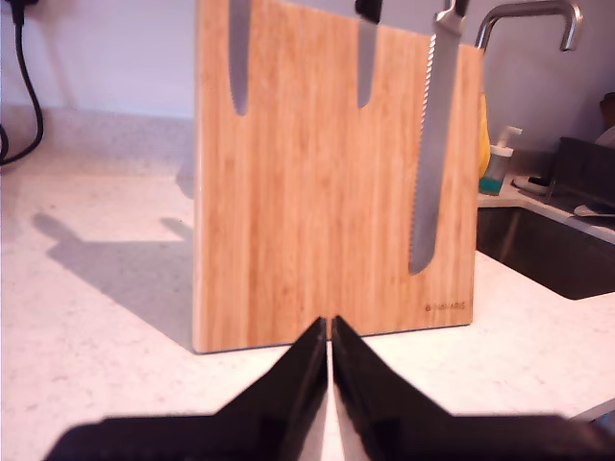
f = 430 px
Need depth of the magnetic knife block located at (316, 191) from the camera. Report lengths in centimetres. Return JSON. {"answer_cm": 37.0}
What is the depth value of the long serrated knife located at (429, 143)? Report lengths in centimetres. Return JSON. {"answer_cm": 41.3}
How far back from the lens is the surface at (184, 119)? Report lengths in centimetres. Return JSON. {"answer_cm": 74.2}
What's the camera's distance to the table located at (86, 317)? Report lengths in centimetres. Return JSON. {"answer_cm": 35.8}
Estimate depth: the shorter blade located at (366, 58). Report lengths in centimetres. Return JSON. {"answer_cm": 37.8}
How far is the surface at (467, 252) from where the picture was taken? Report lengths in centimetres. Return JSON. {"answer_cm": 44.5}
